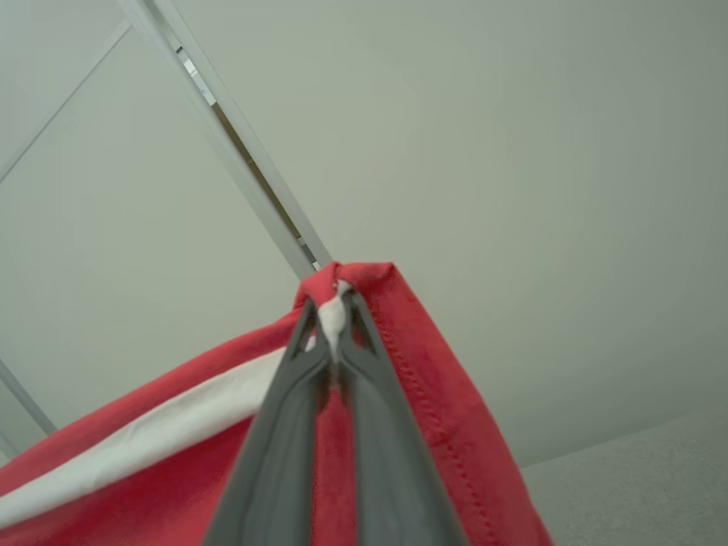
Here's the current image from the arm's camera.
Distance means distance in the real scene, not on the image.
The distance separating pixel (380, 89) and pixel (604, 75) is roughly twenty-nine centimetres.
In camera coordinates, pixel (380, 89) has a depth of fifty-six centimetres.
The distance between the lens and pixel (164, 233) is seventy-one centimetres.
The distance between the lens and pixel (343, 180) is sixty-one centimetres.
